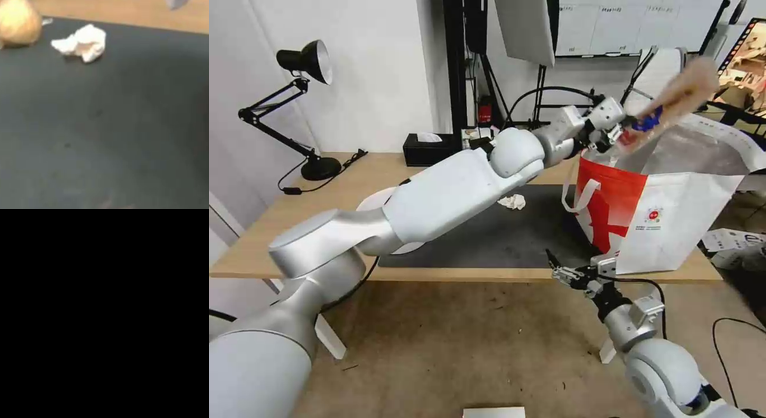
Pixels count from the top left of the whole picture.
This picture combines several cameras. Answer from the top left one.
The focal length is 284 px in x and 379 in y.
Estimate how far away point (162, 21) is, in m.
0.573
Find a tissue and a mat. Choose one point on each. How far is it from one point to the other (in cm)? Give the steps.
Tissue: pixel (81, 42), depth ≈ 42.8 cm
Mat: pixel (85, 116), depth ≈ 34.1 cm
Difference in the image plane ≈ 7.5 cm
Depth difference = 42.8 − 34.1 = 8.7 cm
Distance = √(difference in the image plane² + depth difference²) = √(7.5² + 8.7²) = 11.5 cm
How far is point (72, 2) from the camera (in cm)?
67.2
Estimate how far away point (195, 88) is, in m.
0.383
